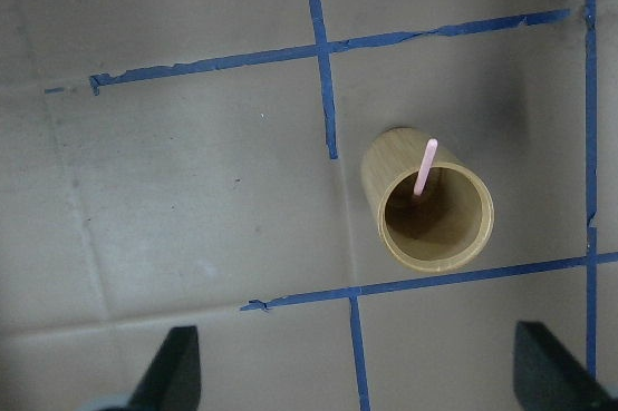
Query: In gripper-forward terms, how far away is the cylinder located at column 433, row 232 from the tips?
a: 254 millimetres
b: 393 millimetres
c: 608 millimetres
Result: a
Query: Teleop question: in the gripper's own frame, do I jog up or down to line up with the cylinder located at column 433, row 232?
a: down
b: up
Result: a
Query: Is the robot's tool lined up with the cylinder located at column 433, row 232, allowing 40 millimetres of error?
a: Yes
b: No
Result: b
